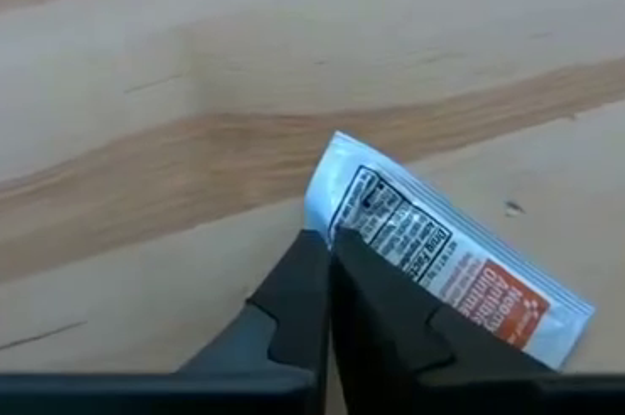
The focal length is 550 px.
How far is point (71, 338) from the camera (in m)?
0.10
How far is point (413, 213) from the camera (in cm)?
10.8
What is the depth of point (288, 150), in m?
0.11
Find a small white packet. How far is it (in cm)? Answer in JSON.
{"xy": [369, 198], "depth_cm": 10.8}
